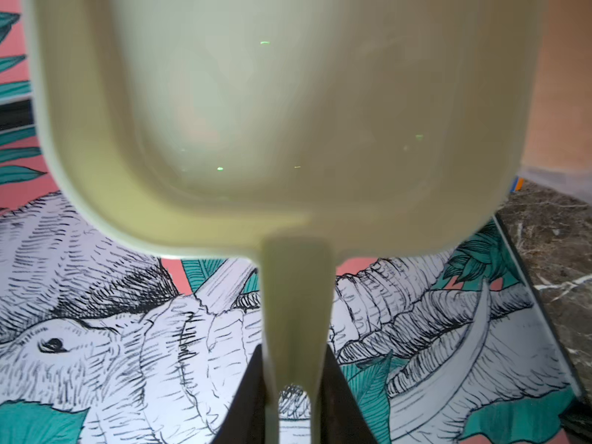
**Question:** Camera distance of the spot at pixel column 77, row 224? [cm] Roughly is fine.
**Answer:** It's about 42 cm away.

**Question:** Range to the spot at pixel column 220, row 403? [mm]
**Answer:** 377 mm, roughly.

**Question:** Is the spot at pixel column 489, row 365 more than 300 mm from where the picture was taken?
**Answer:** yes

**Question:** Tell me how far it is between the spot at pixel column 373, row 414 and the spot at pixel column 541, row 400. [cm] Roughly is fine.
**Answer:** Estimated: 28 cm.

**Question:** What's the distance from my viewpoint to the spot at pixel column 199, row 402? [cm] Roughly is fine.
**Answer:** About 37 cm from the camera.

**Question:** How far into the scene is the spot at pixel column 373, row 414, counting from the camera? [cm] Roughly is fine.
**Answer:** Estimated at 39 cm.

